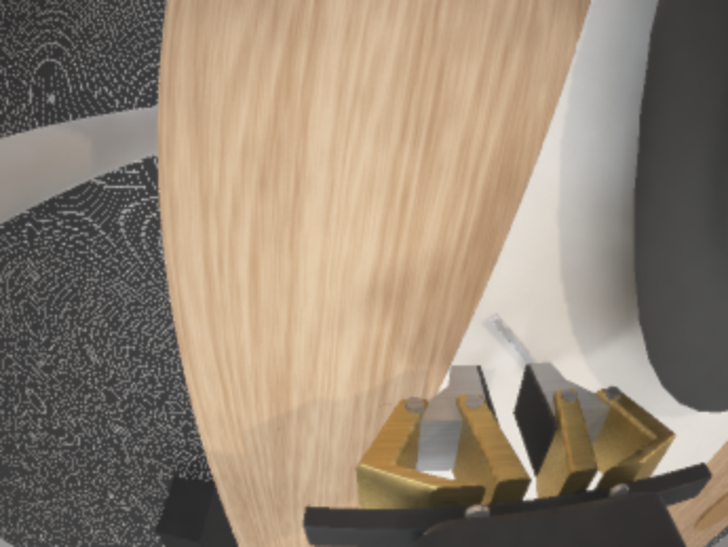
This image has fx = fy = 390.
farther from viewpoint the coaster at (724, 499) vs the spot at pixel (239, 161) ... The coaster at (724, 499)
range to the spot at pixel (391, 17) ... 8.1 cm
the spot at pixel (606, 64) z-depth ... 8.2 cm
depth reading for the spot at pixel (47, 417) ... 126.6 cm
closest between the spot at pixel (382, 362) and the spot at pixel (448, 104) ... The spot at pixel (448, 104)
